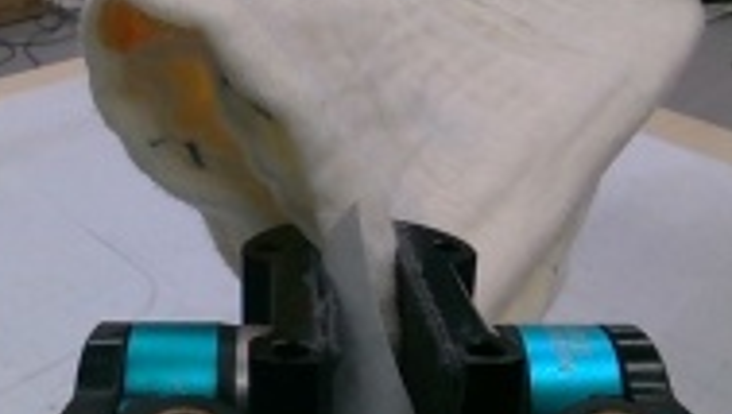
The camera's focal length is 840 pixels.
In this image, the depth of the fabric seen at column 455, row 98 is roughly 0.19 metres.
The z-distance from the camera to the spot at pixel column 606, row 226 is 0.44 metres.
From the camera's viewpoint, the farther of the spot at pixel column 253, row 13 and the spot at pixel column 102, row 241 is the spot at pixel column 102, row 241.
